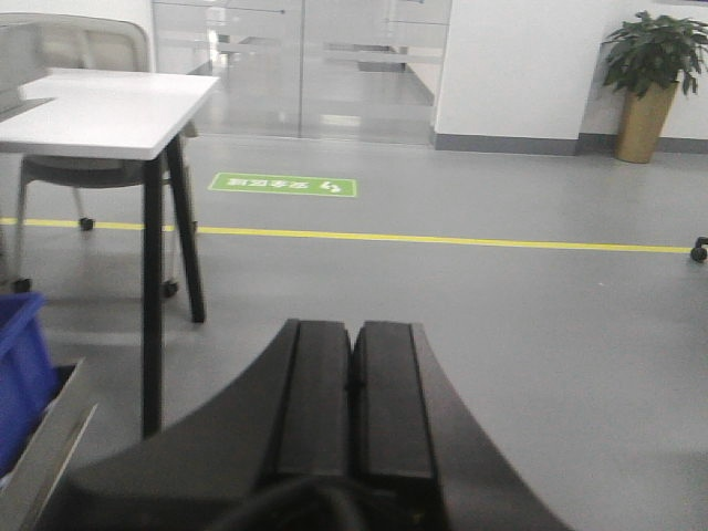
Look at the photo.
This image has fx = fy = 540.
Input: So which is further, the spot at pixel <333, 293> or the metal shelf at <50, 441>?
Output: The spot at pixel <333, 293>
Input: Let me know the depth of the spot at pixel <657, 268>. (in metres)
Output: 2.30 m
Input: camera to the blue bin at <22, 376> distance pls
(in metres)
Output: 1.11 m
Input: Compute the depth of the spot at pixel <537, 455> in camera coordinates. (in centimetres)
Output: 139 cm
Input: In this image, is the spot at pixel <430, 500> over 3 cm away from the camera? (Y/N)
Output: Y
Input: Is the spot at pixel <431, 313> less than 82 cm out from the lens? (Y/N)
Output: N
